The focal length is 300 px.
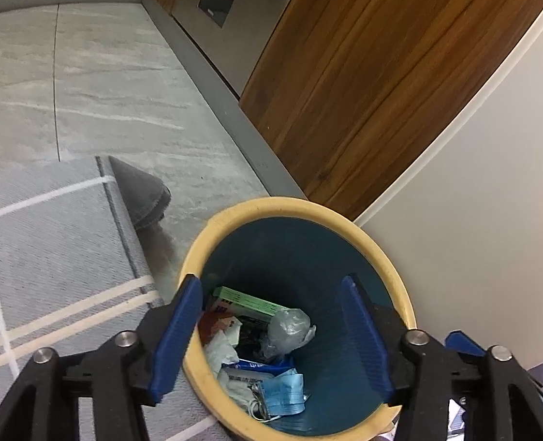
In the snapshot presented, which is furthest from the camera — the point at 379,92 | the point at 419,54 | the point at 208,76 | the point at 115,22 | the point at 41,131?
the point at 115,22

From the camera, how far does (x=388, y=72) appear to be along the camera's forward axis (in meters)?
0.397

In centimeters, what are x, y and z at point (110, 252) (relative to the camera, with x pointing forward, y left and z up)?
(23.3, 14.1, -2.9)

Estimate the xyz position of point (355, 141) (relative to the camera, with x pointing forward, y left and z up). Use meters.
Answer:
(0.482, -0.143, 0.134)

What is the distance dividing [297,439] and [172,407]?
0.097 m

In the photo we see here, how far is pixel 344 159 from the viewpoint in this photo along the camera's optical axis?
0.510 metres

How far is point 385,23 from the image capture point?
1.219ft

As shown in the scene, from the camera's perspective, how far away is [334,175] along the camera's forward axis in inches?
21.01

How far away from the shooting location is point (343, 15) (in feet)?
1.374

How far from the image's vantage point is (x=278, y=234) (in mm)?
341

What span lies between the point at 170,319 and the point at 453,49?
45.3 cm

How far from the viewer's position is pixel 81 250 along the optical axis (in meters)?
0.221

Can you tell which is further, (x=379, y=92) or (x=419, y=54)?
(x=379, y=92)

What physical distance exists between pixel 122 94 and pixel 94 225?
621mm

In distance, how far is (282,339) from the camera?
38.2cm

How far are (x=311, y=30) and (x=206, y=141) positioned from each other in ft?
1.237

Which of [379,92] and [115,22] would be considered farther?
[115,22]

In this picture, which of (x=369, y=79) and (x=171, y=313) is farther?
(x=369, y=79)

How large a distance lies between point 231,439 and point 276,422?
164mm

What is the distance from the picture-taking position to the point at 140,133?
0.641m

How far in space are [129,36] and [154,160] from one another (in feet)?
2.255

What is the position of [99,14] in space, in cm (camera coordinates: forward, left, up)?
(90.0, 75.5, 88.7)

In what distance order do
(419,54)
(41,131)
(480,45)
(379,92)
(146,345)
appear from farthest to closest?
1. (41,131)
2. (379,92)
3. (419,54)
4. (480,45)
5. (146,345)
